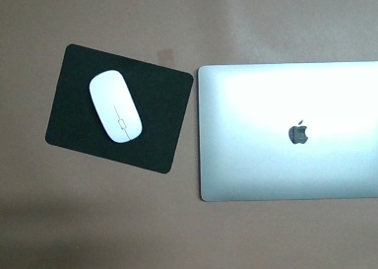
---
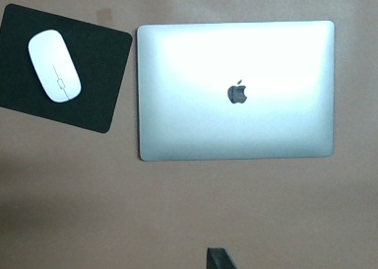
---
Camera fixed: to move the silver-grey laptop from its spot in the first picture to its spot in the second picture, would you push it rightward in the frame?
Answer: no
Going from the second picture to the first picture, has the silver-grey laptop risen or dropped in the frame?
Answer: dropped
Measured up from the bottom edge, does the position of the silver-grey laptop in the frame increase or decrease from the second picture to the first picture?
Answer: decrease
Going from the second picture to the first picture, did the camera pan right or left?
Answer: left
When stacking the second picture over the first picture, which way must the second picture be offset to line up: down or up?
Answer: down
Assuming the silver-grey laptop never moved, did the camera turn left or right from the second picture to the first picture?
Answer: left
